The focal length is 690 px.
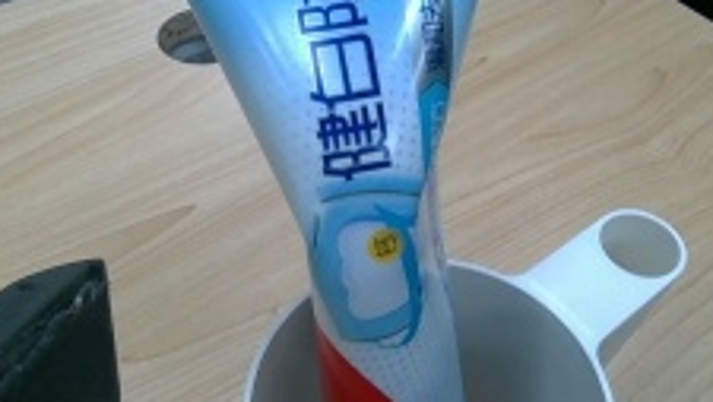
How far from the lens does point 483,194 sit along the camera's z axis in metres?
0.305

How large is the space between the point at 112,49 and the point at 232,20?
0.277 m

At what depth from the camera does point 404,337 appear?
0.116 metres

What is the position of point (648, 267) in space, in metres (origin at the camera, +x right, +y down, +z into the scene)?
(0.070, 0.016, 0.165)

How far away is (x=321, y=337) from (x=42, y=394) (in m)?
0.055

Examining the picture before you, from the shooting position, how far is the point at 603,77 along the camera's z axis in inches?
14.35

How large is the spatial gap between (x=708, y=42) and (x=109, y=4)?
0.333 m

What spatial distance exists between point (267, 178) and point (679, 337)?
0.181 m

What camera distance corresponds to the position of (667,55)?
1.249 feet

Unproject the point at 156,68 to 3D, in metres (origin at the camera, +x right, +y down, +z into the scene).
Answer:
(-0.101, -0.067, 0.353)

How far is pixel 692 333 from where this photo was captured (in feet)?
0.865

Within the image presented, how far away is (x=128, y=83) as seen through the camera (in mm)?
344

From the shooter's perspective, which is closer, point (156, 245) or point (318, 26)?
point (318, 26)

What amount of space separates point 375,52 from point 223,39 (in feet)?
0.081

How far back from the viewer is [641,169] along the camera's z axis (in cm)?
32.0

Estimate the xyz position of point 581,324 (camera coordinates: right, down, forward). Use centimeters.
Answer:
(4.9, 2.7, 14.8)

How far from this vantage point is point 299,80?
0.108 metres

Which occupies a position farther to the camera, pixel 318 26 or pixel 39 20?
pixel 39 20

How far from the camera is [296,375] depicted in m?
0.154

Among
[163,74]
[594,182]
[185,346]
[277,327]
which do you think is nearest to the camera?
[277,327]

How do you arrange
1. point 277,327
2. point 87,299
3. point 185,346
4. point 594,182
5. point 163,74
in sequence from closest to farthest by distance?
point 87,299 → point 277,327 → point 185,346 → point 594,182 → point 163,74
